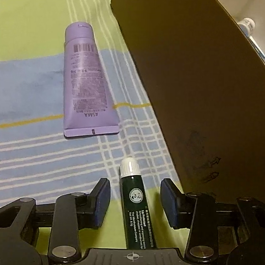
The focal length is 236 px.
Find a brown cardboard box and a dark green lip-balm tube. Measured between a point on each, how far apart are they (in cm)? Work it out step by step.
Brown cardboard box: at (196, 86), depth ≈ 15.1 cm
Dark green lip-balm tube: at (137, 209), depth ≈ 15.6 cm
Gap in the image plane ≈ 9.2 cm
Depth gap = 15.6 - 15.1 = 0.5 cm
Straight-line distance = sqrt(gap in the image plane^2 + depth gap^2) = sqrt(9.2^2 + 0.5^2) = 9.2 cm
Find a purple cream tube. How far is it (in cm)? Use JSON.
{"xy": [86, 86], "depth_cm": 18.5}
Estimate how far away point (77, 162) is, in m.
0.172
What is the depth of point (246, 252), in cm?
5.3
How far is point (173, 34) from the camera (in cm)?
16.4
